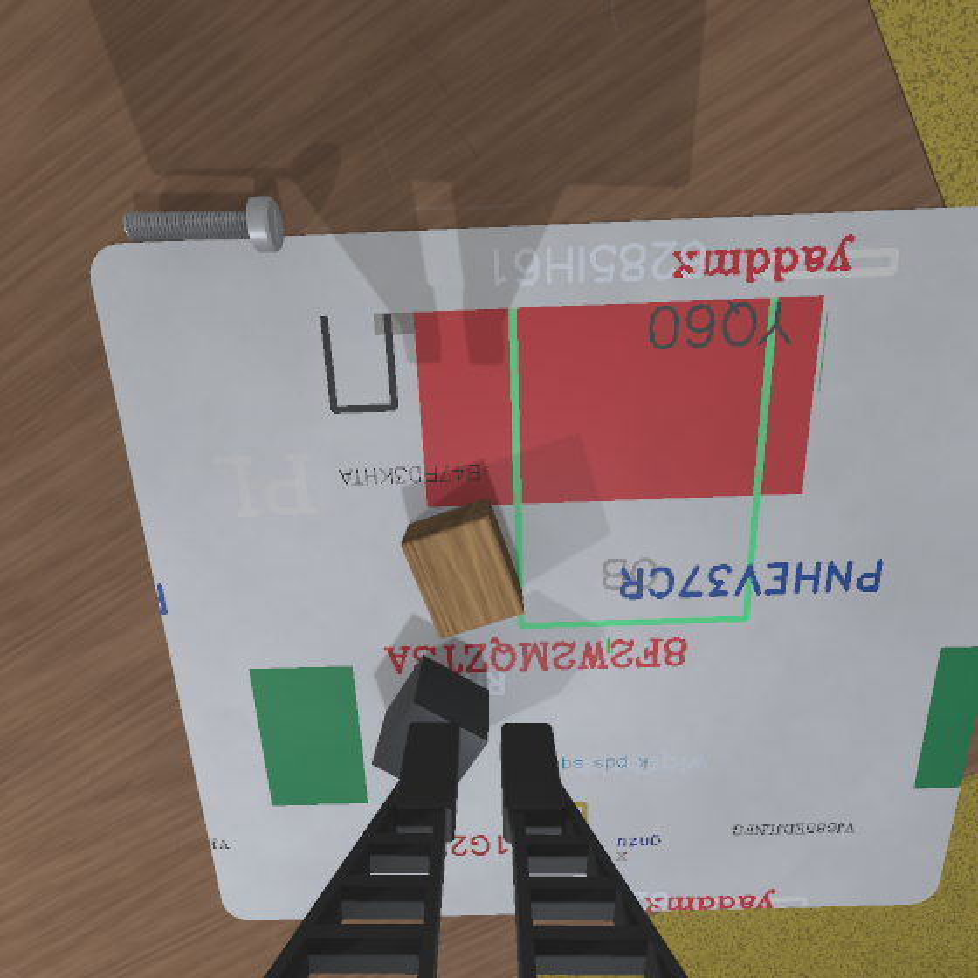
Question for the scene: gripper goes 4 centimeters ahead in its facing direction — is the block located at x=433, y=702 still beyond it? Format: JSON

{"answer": true}

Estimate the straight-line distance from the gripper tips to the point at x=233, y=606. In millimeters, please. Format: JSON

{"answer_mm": 140}

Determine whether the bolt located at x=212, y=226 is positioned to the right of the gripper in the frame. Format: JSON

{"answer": false}

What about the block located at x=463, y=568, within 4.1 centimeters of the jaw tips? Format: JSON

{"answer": false}

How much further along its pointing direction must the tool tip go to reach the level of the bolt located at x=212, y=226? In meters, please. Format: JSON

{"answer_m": 0.094}

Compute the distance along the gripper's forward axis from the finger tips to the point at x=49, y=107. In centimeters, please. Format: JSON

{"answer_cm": 10.7}

